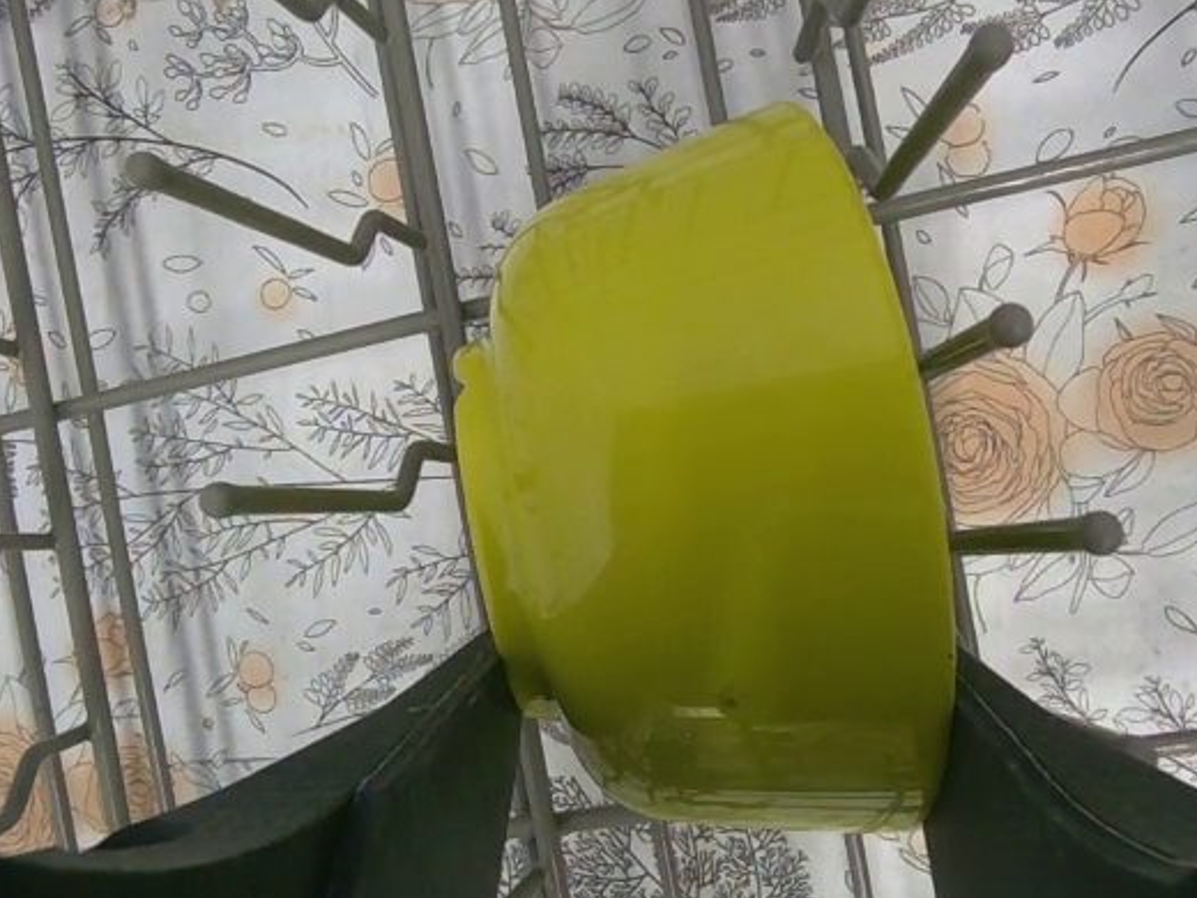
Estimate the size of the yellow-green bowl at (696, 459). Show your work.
True size ≈ 8.1 cm
Edge pixels: (642, 164), (764, 825)
Size in the image = √((764 − 642)² + (825 − 164)²) = 672 px
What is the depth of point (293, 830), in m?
0.072
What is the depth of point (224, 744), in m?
0.259
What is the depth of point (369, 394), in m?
0.249
